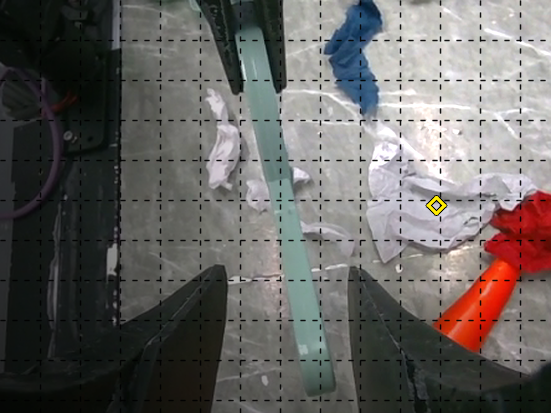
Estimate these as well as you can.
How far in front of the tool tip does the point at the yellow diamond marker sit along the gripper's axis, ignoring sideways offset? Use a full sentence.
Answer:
For the fingertips to be even with the point at the yellow diamond marker, the arm must advance 179 millimetres.
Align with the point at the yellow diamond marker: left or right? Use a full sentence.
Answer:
With respect to the fingers, the point at the yellow diamond marker is located on the right.
